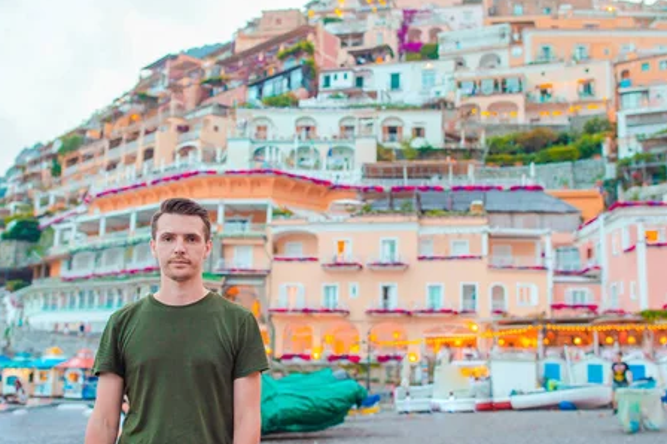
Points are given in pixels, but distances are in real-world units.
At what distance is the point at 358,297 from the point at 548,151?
76.0 ft

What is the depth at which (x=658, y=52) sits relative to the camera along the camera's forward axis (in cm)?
6424

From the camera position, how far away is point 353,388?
1890 centimetres

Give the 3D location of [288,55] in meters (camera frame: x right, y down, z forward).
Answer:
(-4.08, -14.93, 73.72)

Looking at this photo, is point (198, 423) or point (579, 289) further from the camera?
point (579, 289)

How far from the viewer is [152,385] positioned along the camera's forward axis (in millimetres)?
3621

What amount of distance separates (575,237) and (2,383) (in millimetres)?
29939

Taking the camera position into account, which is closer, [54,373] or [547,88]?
[54,373]

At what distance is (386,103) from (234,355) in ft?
193

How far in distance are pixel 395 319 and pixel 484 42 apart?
41.9 m

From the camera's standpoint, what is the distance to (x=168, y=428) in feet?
11.7

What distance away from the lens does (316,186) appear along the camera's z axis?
48380mm

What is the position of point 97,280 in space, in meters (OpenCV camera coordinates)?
(-13.37, 3.33, 46.62)

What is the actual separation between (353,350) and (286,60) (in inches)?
1634

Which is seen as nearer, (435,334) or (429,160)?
(435,334)

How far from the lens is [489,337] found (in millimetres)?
37030

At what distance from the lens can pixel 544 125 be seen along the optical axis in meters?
60.8

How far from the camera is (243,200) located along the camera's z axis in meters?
46.2

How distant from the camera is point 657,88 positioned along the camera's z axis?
5732cm

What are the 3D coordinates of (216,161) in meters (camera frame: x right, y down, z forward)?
(-7.57, -3.91, 53.19)

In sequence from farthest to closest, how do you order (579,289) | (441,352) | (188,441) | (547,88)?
(547,88) → (579,289) → (441,352) → (188,441)

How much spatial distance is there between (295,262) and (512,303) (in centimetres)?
1044

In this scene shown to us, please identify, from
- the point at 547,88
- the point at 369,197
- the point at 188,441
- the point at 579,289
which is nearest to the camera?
the point at 188,441
